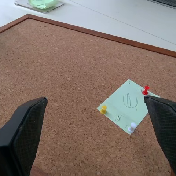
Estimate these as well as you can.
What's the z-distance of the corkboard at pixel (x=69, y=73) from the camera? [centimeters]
~22 cm.
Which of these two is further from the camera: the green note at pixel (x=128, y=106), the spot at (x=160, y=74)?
The spot at (x=160, y=74).
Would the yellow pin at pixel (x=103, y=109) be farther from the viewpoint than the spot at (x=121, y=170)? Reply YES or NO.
YES.
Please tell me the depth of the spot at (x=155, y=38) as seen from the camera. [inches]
~13 in.
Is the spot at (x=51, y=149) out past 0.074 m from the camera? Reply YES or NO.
YES.
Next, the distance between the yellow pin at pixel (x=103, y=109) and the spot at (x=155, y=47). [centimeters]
~19 cm.
